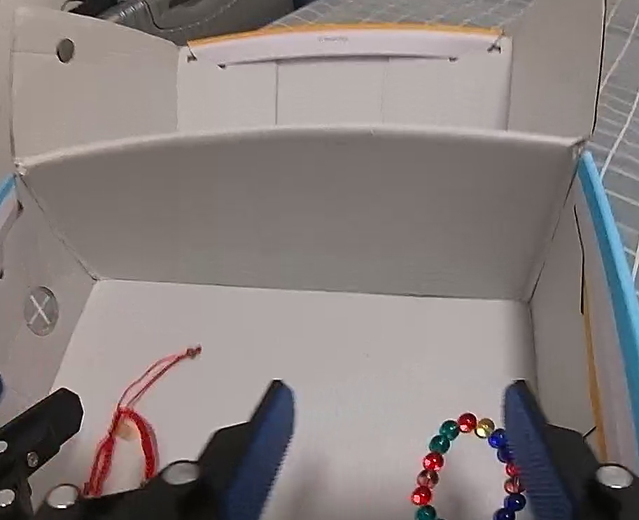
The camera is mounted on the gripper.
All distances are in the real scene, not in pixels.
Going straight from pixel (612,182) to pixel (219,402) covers 36 cm.
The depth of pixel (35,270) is 26 cm.
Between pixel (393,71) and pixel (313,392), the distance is 30 cm.
